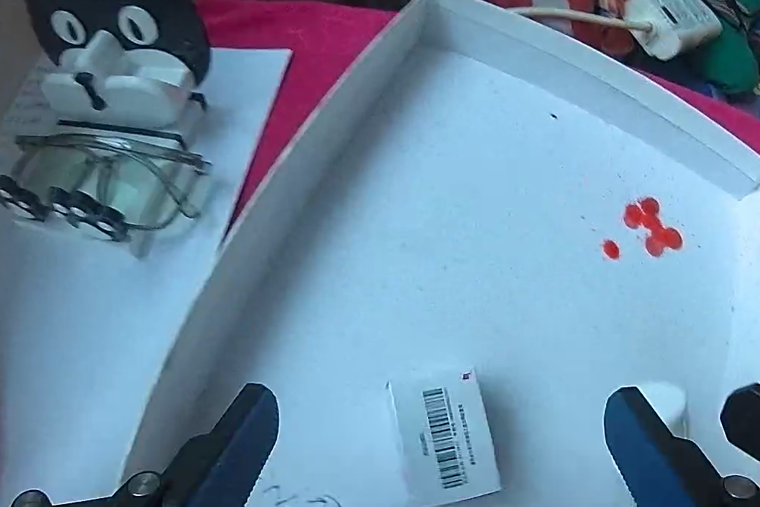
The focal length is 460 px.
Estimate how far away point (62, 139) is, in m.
0.181
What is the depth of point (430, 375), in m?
0.161
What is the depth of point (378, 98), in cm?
23.5
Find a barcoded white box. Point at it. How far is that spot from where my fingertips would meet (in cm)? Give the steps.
Where the fingertips would meet: pixel (439, 394), depth ≈ 13.1 cm
Barcoded white box: pixel (443, 437), depth ≈ 15.3 cm
Ahead = object depth - fingertip depth = 15.3 - 13.1 = 2.2 cm
Right of the fingertips ≈ 0.1 cm
Down from the fingertips ≈ 2.2 cm
Total distance = √(ahead² + right² + down²) = √(2.2² + 0.1² + 2.2²) = 3.1 cm
